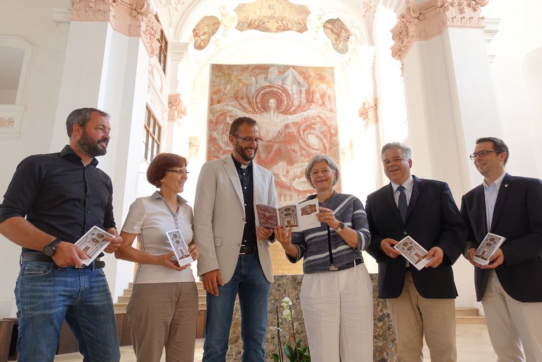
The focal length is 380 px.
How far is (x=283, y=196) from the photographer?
16.1m

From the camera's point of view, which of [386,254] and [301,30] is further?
[301,30]

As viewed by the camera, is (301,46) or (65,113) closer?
(65,113)

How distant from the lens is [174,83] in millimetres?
14277

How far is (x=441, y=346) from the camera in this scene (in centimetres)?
268

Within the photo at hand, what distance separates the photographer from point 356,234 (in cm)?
263

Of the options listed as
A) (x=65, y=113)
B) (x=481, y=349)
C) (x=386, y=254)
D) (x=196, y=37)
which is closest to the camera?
(x=386, y=254)

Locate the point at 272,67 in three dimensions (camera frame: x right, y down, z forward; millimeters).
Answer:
(79, -5188, 17488)

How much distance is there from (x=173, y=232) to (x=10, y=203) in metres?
0.90

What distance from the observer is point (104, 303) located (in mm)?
2360

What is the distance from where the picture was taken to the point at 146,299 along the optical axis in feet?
7.66

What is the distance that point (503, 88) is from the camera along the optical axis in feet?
31.4

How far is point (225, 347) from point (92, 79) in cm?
739

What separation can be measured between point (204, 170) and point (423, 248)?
5.43 feet

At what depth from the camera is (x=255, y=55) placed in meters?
18.8

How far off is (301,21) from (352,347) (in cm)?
1710

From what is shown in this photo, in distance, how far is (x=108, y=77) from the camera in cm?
857

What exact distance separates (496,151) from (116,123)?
757 centimetres

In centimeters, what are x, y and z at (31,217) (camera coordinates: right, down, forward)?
(-141, 21, 227)

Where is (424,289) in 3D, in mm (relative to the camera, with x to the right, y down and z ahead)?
(1104, 778, 2748)

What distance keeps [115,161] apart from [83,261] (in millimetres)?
6643

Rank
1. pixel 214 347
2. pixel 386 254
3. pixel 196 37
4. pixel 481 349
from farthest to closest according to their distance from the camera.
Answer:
pixel 196 37 > pixel 481 349 > pixel 386 254 > pixel 214 347

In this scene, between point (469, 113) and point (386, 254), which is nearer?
point (386, 254)
